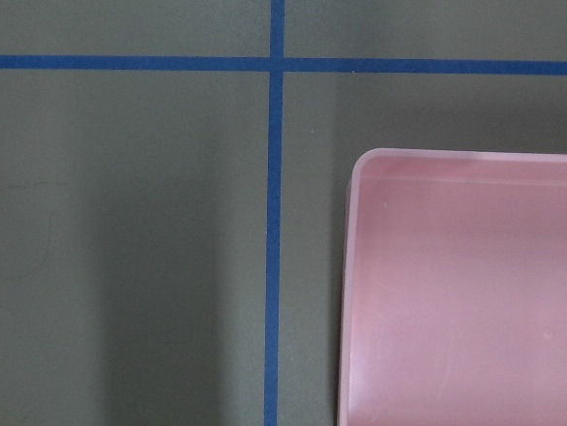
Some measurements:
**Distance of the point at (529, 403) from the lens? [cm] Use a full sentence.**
The point at (529, 403) appears at a camera distance of 32.9 cm.

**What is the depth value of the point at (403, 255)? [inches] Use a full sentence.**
Measured from the camera, the point at (403, 255) is 12.9 in away.

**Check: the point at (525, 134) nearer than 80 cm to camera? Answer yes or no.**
Yes

